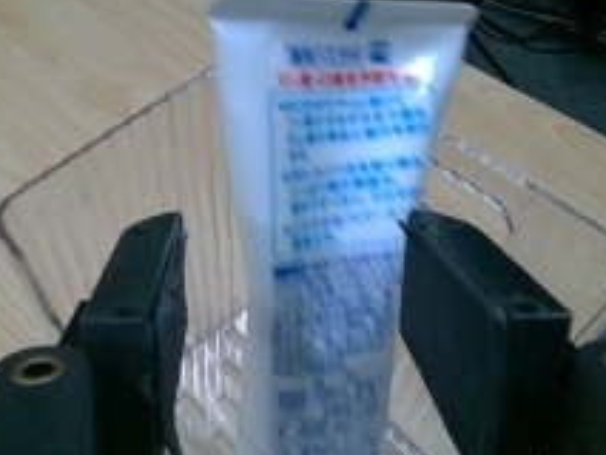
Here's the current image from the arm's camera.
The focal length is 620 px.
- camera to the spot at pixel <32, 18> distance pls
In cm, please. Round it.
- 37 cm.
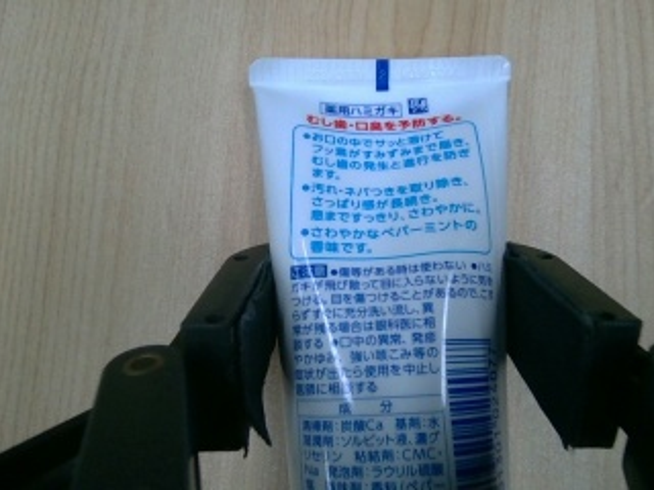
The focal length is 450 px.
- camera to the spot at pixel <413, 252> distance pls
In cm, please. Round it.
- 8 cm.
